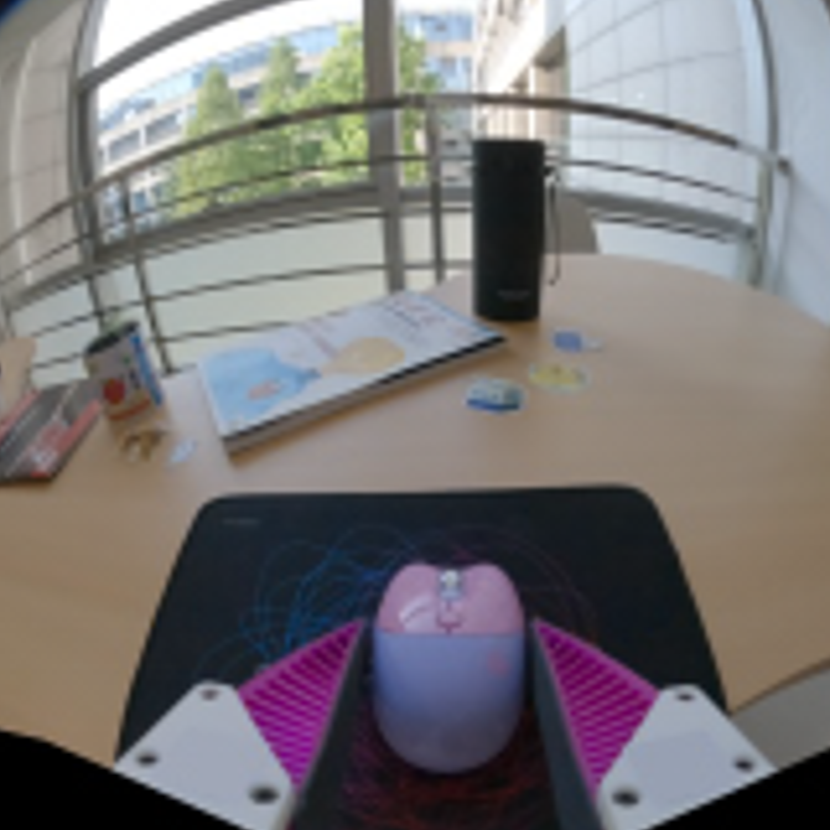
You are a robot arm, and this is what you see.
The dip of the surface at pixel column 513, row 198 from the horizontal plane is 87°.
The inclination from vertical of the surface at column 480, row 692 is 58°.
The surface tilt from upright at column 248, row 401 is 89°.
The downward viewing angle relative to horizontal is 34°.
